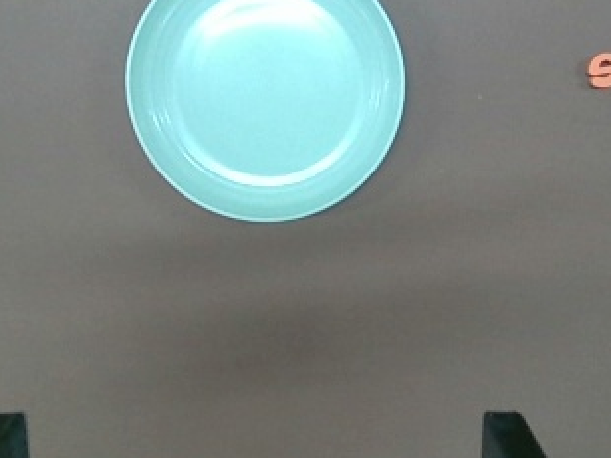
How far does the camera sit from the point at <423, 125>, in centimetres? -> 56.8 centimetres
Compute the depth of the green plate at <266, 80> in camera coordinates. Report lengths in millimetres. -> 554 millimetres
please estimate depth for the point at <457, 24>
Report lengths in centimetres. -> 55.1 centimetres
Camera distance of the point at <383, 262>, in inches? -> 23.3 inches
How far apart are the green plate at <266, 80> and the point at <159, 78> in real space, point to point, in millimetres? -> 77 millimetres
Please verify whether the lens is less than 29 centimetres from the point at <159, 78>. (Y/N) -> N
